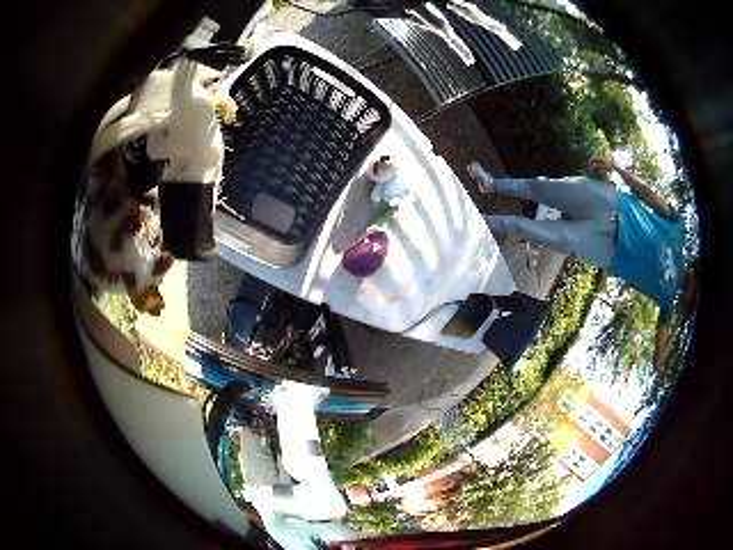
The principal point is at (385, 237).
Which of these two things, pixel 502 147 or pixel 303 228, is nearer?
pixel 303 228

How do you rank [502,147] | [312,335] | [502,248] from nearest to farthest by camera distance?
1. [312,335]
2. [502,147]
3. [502,248]

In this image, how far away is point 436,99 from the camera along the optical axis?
0.466 metres

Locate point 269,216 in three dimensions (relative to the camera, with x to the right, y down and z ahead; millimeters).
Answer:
(-264, -87, 351)

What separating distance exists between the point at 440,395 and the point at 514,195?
3190mm

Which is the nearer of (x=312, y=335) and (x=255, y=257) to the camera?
(x=255, y=257)

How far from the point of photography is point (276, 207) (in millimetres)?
351

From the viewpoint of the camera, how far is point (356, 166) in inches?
10.96

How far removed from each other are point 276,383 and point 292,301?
36.9 cm

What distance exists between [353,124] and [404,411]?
3.317 meters

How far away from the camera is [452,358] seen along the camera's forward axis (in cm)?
196.6

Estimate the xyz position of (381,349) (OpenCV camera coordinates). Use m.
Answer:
(-0.010, 0.819, 1.373)

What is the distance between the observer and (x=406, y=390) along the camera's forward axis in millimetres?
1818

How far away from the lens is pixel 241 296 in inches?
21.65

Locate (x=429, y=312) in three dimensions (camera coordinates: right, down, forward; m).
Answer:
(0.195, 0.244, 0.685)

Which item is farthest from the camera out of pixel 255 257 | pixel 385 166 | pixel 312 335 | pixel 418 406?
pixel 418 406

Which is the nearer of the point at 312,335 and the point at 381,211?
the point at 381,211

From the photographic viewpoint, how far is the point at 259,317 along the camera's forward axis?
1.939 feet

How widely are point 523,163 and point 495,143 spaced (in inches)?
13.19

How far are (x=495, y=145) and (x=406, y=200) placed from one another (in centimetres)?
138.1

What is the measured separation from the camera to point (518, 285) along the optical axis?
1.958 meters

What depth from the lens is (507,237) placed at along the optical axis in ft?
4.960

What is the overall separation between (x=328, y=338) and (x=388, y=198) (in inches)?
17.96
